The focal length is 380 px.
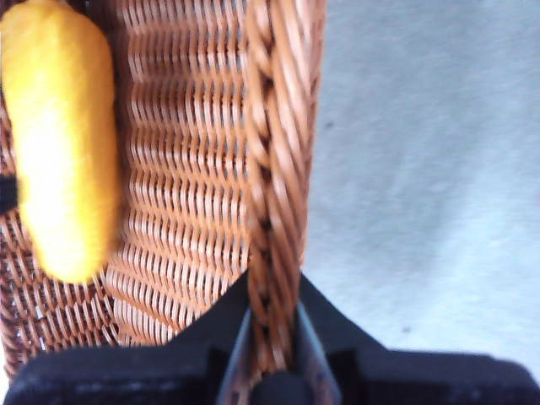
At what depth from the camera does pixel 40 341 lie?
0.218 metres

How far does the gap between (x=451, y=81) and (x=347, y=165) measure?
3.62 inches

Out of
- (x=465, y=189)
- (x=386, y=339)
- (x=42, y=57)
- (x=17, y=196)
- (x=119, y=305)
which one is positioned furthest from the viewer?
(x=386, y=339)

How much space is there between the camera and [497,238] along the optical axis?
27.3cm

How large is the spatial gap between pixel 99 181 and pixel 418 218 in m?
0.215

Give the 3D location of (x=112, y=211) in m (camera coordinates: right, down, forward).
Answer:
(-0.087, 0.005, 0.203)

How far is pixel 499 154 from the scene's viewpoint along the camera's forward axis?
267 millimetres

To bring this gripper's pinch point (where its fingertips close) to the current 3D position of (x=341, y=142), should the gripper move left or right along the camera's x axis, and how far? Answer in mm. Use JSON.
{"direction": "right", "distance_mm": 49}

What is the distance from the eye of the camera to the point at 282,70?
8.8cm

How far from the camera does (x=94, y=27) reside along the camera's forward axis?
0.610ft

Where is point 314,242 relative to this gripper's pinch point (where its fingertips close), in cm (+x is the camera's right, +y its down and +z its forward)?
(3.0, 0.7, 16.6)

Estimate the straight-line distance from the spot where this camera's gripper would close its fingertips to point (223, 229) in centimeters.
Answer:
5.1

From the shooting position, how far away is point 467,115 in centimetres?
26.8

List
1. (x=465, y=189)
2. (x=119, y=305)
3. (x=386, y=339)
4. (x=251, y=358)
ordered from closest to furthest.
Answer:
1. (x=251, y=358)
2. (x=119, y=305)
3. (x=465, y=189)
4. (x=386, y=339)

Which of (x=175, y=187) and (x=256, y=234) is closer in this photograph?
(x=256, y=234)

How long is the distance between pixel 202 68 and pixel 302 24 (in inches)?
3.78

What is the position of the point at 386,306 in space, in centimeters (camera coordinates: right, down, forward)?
(8.4, 8.1, 29.2)

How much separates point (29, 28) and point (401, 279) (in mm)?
274

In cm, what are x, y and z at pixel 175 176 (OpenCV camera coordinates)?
(-5.0, -1.2, 18.7)

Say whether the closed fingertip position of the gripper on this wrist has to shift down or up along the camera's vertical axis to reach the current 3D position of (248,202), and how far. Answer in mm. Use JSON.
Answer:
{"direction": "up", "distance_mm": 25}

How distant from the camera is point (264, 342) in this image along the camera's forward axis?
10.3cm

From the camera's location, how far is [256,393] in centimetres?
7.5

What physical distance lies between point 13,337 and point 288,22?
22.7 cm

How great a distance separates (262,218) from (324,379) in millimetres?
43

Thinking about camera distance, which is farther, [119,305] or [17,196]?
[119,305]

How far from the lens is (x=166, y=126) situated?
185 mm

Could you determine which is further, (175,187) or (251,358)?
(175,187)
